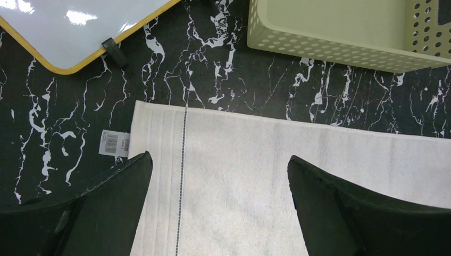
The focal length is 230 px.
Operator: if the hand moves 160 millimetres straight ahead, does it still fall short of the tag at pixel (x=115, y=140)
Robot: Nope.
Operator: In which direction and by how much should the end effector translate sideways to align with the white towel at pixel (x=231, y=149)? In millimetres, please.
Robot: Right by 14 millimetres.
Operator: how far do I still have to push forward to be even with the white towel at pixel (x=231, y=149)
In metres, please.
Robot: 0.100 metres.
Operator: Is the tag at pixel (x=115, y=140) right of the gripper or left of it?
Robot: Left.
